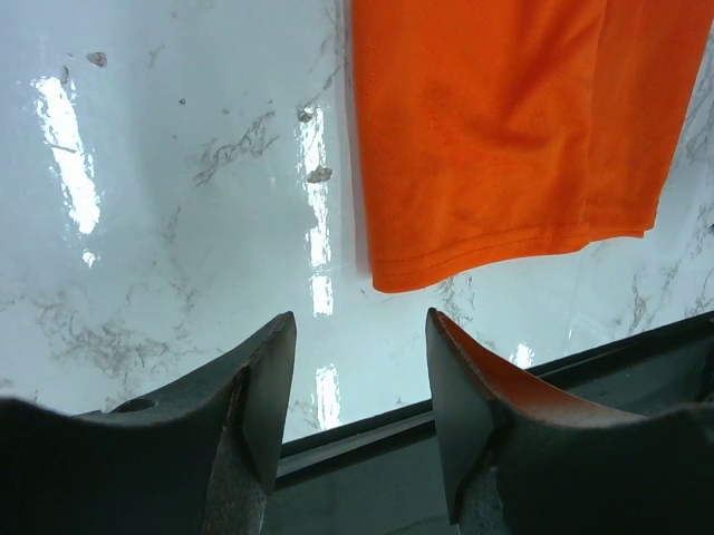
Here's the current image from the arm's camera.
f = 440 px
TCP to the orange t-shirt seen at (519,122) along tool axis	10 centimetres
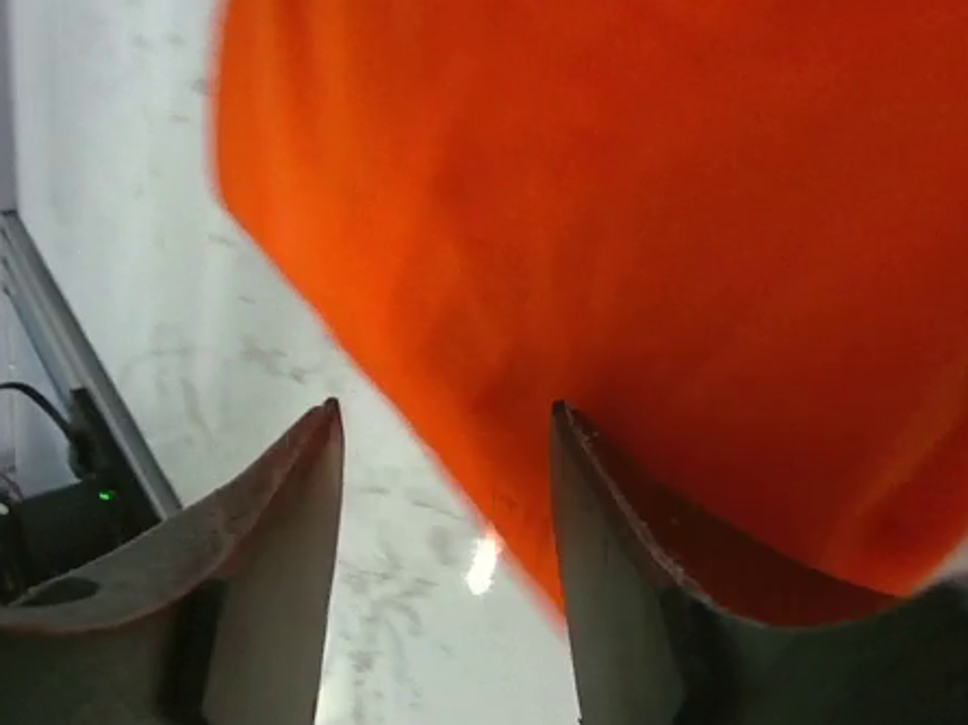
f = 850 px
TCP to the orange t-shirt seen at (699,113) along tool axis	4 centimetres
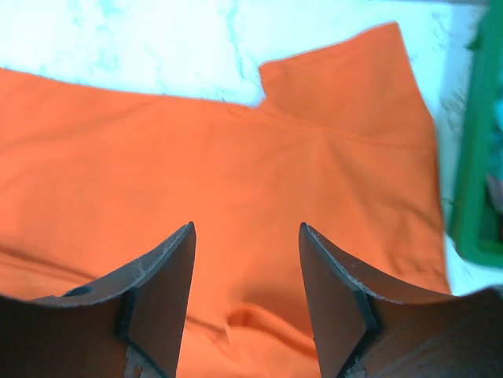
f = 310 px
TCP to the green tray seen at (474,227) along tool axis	5 centimetres
